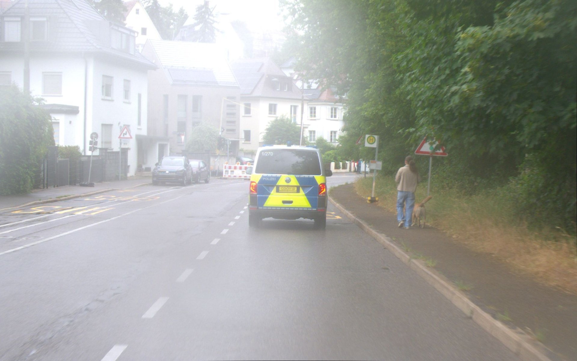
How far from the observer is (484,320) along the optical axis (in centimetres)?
987

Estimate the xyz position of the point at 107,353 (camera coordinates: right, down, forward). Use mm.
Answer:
(-1434, 1407, 8252)

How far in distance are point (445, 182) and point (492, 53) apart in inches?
700

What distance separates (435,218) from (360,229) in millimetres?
2160

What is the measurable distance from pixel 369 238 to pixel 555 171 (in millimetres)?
4062

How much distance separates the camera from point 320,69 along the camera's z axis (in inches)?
2411

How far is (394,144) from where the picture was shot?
41185mm

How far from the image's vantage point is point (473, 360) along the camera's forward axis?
831 centimetres

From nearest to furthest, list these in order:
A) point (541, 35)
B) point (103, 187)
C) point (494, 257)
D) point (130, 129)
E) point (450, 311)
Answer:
point (450, 311)
point (541, 35)
point (494, 257)
point (103, 187)
point (130, 129)

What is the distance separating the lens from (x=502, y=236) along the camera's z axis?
1740 cm

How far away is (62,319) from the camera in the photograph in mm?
9998

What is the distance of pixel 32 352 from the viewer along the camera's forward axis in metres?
8.44

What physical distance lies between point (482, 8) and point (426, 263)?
5415mm

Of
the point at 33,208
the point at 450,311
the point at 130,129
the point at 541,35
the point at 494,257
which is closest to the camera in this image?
the point at 450,311

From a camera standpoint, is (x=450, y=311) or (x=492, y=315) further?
(x=450, y=311)

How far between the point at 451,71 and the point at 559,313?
698 centimetres

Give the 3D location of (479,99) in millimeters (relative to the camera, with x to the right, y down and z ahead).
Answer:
(2518, -1004, 13449)

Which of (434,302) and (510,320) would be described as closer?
(510,320)

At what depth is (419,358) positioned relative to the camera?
8.37 metres

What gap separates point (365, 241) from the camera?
2056 cm

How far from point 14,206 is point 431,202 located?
12.4 meters

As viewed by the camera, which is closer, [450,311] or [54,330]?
[54,330]

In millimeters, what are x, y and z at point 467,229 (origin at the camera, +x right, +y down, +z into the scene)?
(3435, 991, 19511)
